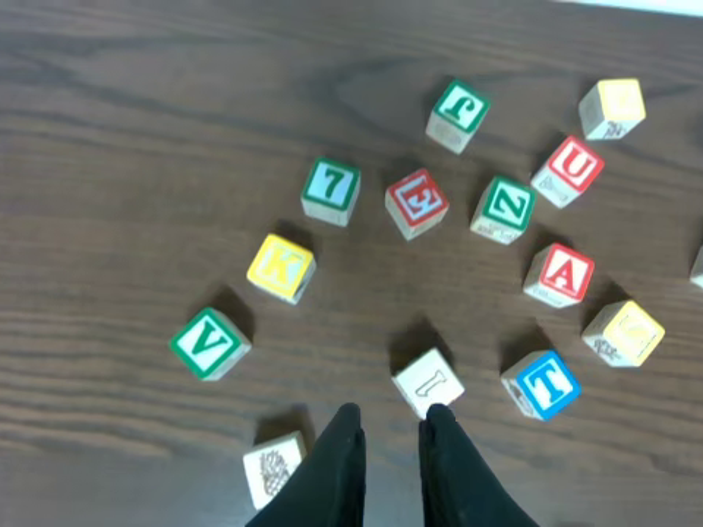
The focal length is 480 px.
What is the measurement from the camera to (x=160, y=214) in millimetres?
325

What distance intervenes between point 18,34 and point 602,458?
49.4 cm

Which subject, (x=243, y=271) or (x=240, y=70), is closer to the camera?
(x=243, y=271)

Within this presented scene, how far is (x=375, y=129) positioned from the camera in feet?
1.112

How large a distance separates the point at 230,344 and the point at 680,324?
0.296 meters

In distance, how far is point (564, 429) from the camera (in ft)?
0.965

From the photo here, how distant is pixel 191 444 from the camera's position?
29.3cm

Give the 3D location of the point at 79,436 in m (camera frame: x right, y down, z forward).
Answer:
(-0.161, 0.103, 0.294)

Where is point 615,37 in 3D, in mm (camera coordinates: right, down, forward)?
(209, -179, 358)

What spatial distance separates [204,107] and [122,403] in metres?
0.202

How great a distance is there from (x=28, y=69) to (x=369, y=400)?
328 millimetres

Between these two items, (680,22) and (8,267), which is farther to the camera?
(680,22)

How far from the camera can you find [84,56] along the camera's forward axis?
0.351 meters

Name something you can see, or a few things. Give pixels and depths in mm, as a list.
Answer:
- white picture cube (428, 384): 271 mm

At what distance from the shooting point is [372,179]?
33.1 centimetres

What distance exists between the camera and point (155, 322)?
0.309 m

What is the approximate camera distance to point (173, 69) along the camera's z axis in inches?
13.74

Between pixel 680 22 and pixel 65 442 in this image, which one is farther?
pixel 680 22
